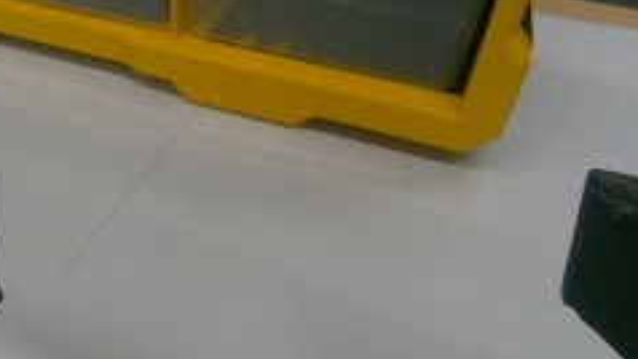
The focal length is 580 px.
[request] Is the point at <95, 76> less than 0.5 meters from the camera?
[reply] yes
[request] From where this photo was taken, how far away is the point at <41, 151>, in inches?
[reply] about 8.5 inches
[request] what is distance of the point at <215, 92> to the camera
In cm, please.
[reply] about 24.4 centimeters
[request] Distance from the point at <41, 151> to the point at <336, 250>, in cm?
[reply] about 12.0 centimeters
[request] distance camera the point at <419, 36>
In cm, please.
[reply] about 22.3 centimeters
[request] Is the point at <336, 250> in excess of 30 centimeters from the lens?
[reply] no
